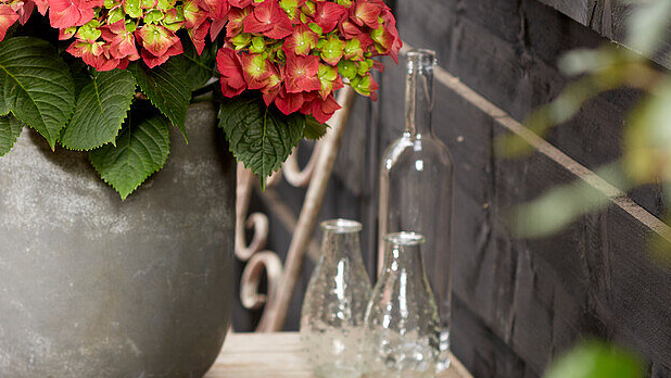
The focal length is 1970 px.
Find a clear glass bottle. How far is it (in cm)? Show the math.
Position in the image: (422, 187)
Edges: (408, 51), (440, 369)
Size in pixels = sqrt((440 - 408)**2 + (369 - 51)**2) = 320 px
True size ~ 25.8 cm
Distance from the camera = focal length * true size / size in pixels = 1970 * 25.8 / 320 = 158.8 cm
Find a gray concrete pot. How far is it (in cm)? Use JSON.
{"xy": [96, 271], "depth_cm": 148.2}
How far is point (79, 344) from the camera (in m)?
1.491
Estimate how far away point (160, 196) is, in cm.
148.5
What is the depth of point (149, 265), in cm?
148.8
